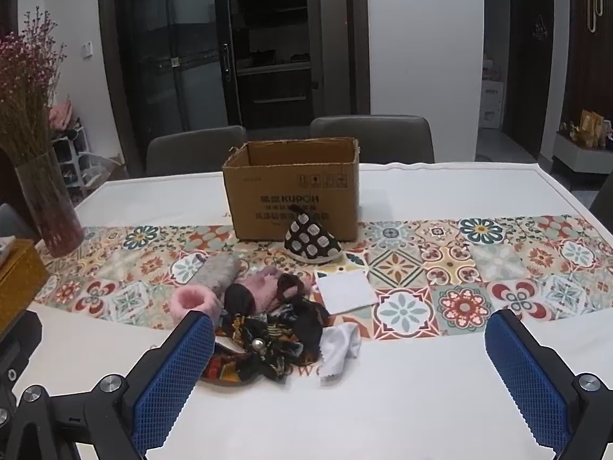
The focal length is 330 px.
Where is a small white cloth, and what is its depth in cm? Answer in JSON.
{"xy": [340, 341], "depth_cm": 37.9}
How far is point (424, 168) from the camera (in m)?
0.869
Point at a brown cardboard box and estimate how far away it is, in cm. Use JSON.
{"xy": [313, 174], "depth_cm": 52.6}
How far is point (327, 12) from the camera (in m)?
1.548
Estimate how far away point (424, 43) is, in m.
1.433
